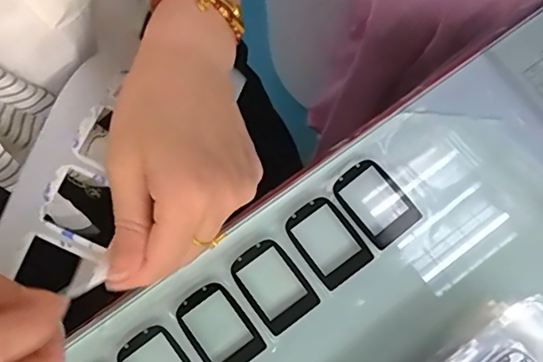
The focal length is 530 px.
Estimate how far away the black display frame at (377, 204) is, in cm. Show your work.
Opposite edges: (346, 171), (402, 234)
Real size ≈ 5.3 cm
Size in the image = √((402 - 346)² + (234 - 171)²) = 84 px
Distance from the camera = focal length × real size / size in the image = 530 × 5.3 / 84 = 33.4 cm
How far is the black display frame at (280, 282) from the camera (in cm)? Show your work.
Opposite edges: (248, 249), (300, 318)
Real size ≈ 5.2 cm
Size in the image = √((300 - 248)² + (318 - 249)²) = 86 px
Distance from the camera = focal length × real size / size in the image = 530 × 5.2 / 86 = 32.0 cm
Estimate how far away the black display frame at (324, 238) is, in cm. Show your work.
Opposite edges: (301, 207), (353, 274)
Real size ≈ 5.2 cm
Size in the image = √((353 - 301)² + (274 - 207)²) = 85 px
Distance from the camera = focal length × real size / size in the image = 530 × 5.2 / 85 = 32.4 cm
